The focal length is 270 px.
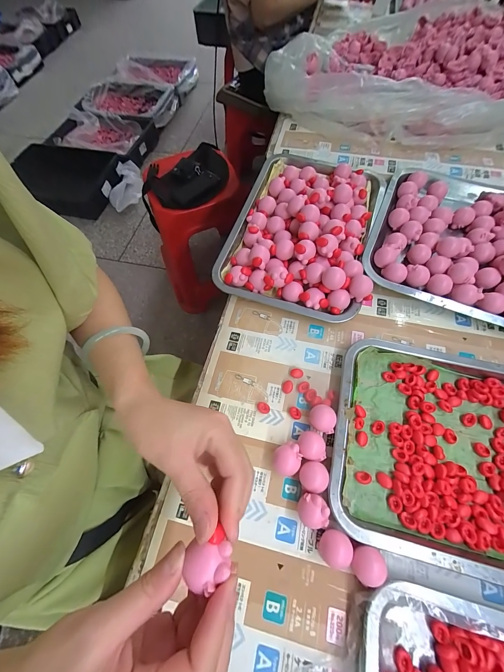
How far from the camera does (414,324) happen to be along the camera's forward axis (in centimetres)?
36.7

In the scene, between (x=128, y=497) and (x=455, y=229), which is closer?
(x=128, y=497)

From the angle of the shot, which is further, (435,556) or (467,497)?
(467,497)

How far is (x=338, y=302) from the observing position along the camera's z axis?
0.35 m

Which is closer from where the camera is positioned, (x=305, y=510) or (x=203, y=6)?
(x=305, y=510)

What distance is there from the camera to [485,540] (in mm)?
250

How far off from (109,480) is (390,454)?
318 millimetres

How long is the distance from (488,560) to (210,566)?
26.6 centimetres

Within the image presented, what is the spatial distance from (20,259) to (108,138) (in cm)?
258.7

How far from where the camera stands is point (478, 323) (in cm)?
36.0

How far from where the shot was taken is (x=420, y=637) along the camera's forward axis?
0.760 ft

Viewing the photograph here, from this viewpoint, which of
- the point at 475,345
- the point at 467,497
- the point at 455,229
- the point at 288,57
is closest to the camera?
the point at 467,497

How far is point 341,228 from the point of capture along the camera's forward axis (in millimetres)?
366

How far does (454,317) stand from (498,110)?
445 mm

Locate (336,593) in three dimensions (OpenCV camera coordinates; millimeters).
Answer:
(78, 238, 247)

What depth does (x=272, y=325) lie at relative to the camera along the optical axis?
1.210 feet

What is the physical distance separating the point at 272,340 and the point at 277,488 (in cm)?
17.4

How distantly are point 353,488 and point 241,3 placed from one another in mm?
1535

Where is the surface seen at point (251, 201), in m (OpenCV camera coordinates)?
(0.000, -0.222, 0.443)

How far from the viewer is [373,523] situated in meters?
0.26

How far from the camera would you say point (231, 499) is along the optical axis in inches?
6.62

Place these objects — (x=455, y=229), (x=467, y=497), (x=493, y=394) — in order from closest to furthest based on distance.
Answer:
1. (x=467, y=497)
2. (x=493, y=394)
3. (x=455, y=229)

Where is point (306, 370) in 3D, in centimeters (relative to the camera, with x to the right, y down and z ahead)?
(6.9, 4.4, 34.0)
